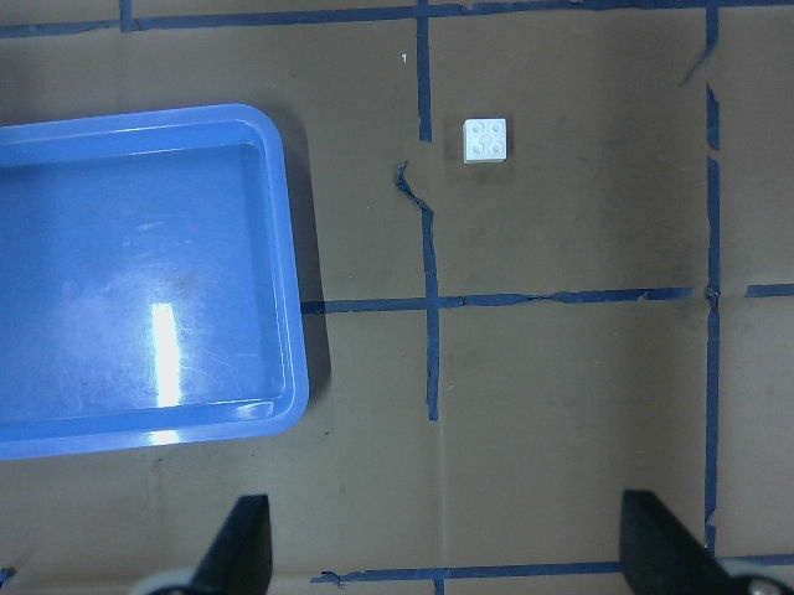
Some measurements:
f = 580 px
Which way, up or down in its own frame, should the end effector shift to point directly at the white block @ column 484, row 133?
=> up
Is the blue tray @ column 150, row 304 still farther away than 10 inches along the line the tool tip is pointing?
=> Yes.
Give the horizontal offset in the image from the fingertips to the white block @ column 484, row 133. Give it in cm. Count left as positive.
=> -5.4
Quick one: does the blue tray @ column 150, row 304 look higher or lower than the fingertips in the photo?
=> Higher.
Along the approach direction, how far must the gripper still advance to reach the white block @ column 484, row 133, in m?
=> 0.316
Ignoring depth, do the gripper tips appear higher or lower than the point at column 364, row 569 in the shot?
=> Higher.
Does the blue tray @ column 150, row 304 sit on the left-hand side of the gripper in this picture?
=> Yes.
